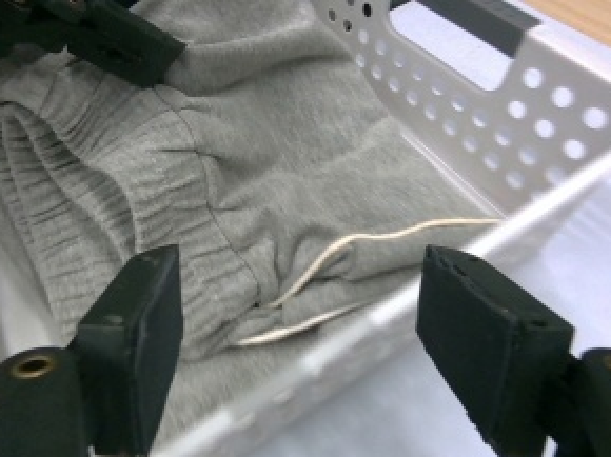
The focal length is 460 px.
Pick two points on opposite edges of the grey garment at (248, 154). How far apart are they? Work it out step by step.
Real size ≈ 19.0 cm
Opposite edges: (31, 252), (375, 97)
Apparent size = √((375 - 31)² + (252 - 97)²) = 377 px
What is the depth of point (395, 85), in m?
0.262
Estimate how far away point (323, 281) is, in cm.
19.1
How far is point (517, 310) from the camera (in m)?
0.073
